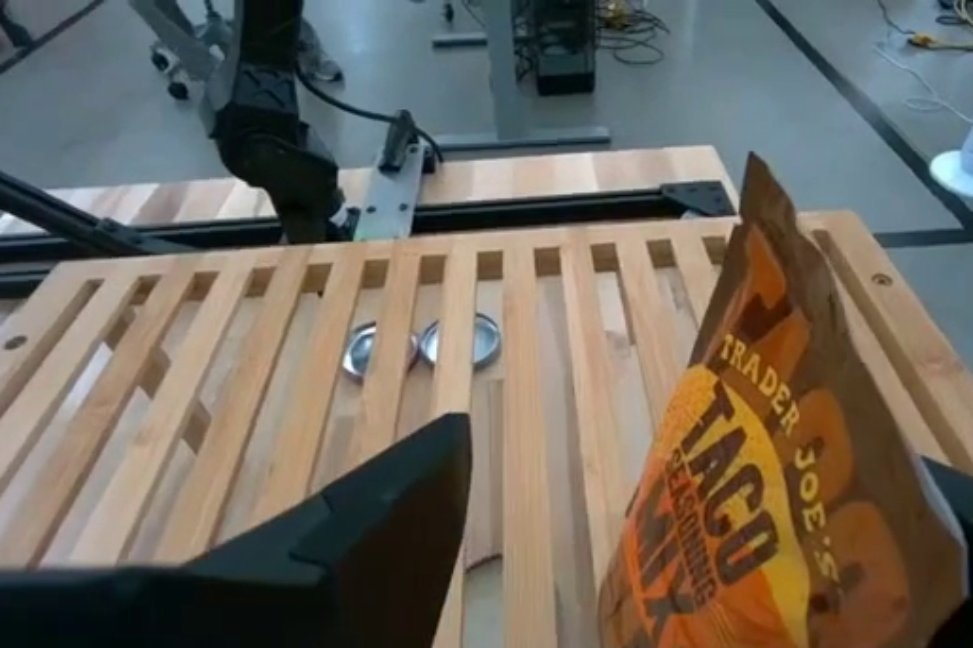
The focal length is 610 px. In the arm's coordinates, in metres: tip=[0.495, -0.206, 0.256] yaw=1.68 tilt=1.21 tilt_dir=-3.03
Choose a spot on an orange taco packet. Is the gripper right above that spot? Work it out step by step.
Orange taco packet: at (781, 471)
Where the gripper would land: (611, 641)
Offset right in the image ≈ 0.018 m
Offset up in the image ≈ -0.019 m (as if seen from straight overhead; perspective puts the point's pixel above the landing spot)
Image right, in the arm's axes = (cos(yaw), sin(yaw)) = (cos(1.68), sin(1.68)) = (-0.109, 0.994)
Image up, in the arm's axes = (-sin(yaw), cos(yaw)) = (-0.994, -0.109)
Move = offset right × image right + offset up × image up = 0.018 × (-0.109, 0.994) + (-0.019) × (-0.994, -0.109) = (0.017, 0.020) m
New position = tip + move = (0.495, -0.206) + (0.017, 0.020) = (0.512, -0.186) m
Length of the move = √(0.017² + 0.020²) = 0.026 m
Lined up (within 0.02 m)? 0.026 ≥ 0.02, so no
